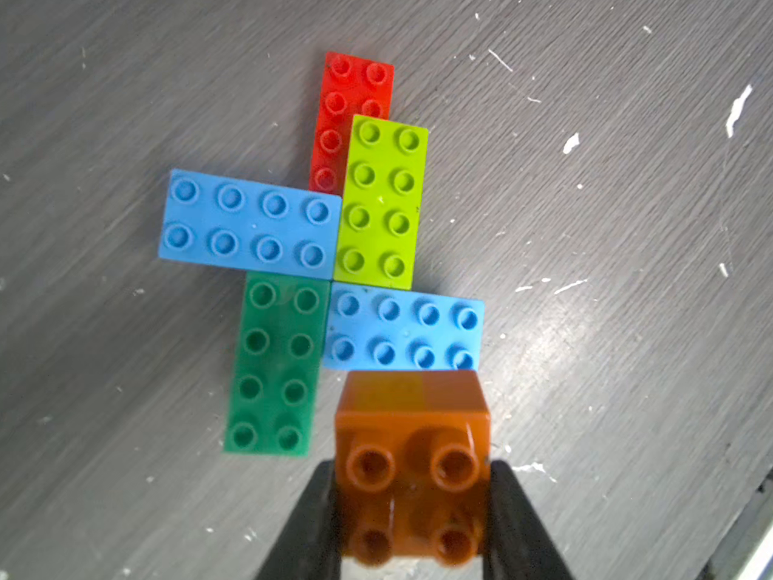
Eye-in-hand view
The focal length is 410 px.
the small square orange plastic brick at [412, 412] gripper-relative location (metres; use signs: + is right and up and forward): (+0.001, +0.026, -0.003)
